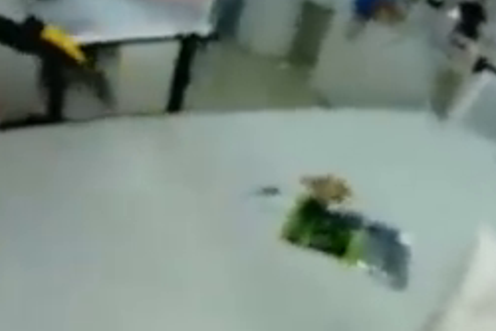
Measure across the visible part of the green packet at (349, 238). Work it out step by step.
Real size ~ 16.2 cm
Edges: (290, 213), (407, 263)
Size in the image = sqrt((407 - 290)**2 + (263 - 213)**2) = 127 px
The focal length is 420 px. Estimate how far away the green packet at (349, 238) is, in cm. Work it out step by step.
Depth = focal length * real size / size in the image = 420 * 16.2 / 127 = 53.6 cm
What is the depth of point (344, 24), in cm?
269.2
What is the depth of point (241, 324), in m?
0.370
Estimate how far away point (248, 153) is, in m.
0.628
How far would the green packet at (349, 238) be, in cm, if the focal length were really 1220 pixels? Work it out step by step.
Depth = focal length * real size / size in the image = 1220 * 16.2 / 127 = 155.6 cm
